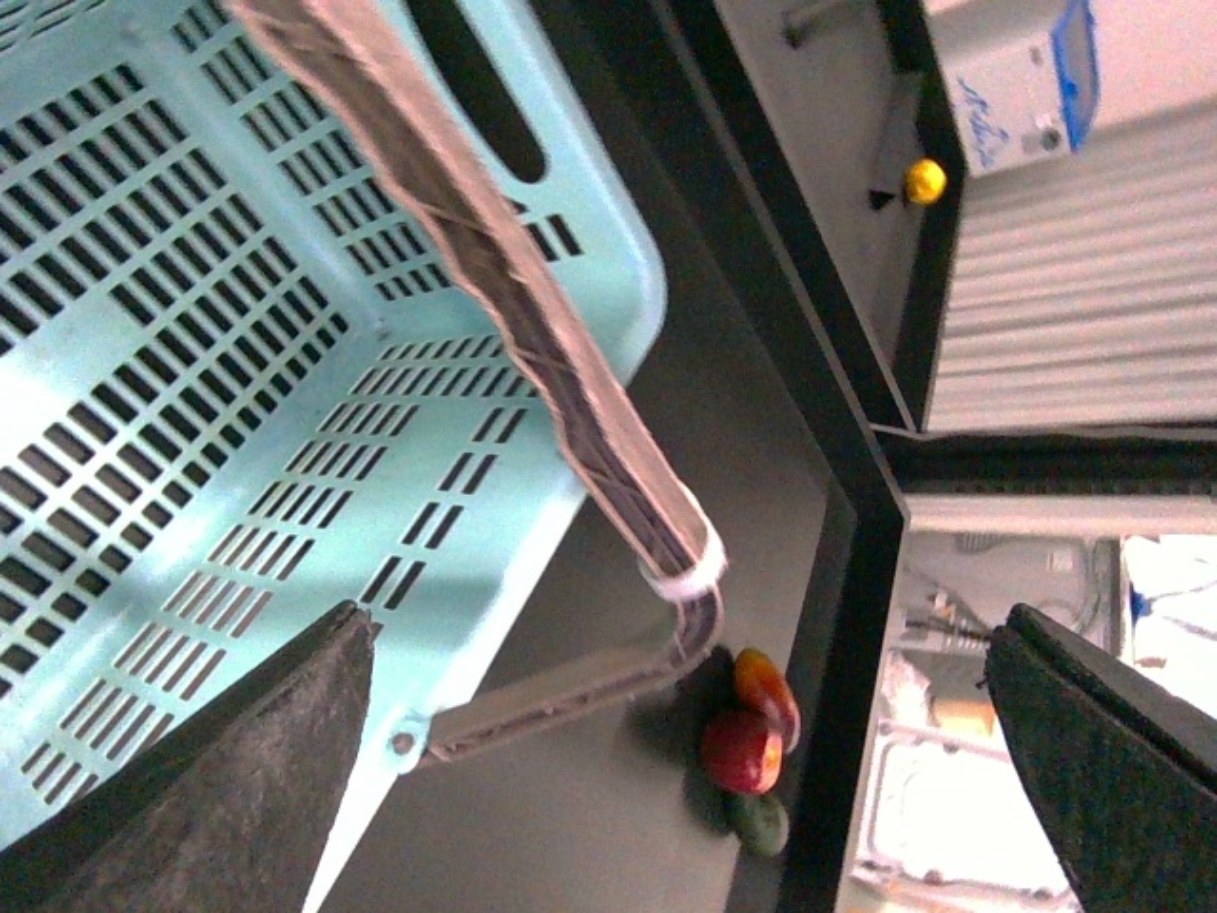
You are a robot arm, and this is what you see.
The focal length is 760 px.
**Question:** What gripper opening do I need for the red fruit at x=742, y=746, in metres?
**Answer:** 0.077

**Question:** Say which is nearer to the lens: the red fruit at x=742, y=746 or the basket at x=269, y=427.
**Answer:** basket

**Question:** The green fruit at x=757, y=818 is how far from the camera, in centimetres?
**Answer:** 77.3

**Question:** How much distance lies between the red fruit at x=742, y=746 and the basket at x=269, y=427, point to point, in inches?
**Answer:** 20.9

